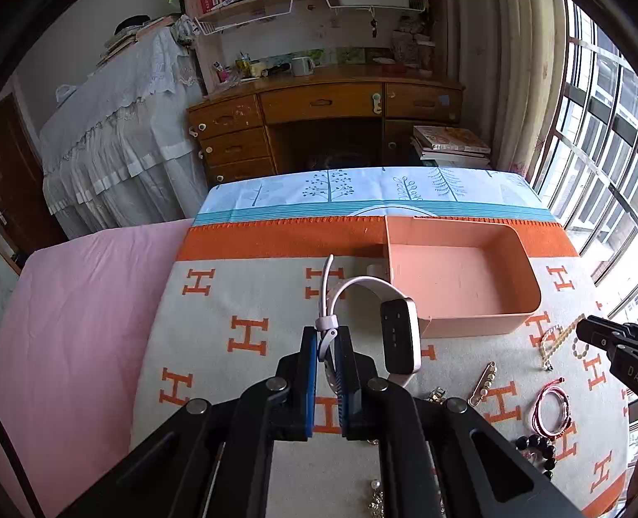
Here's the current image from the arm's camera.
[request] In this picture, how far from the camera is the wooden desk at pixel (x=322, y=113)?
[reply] Roughly 36.4 in
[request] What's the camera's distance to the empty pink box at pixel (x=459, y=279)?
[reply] Roughly 10.8 in
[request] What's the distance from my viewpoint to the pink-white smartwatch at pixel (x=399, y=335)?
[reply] Roughly 5.1 in
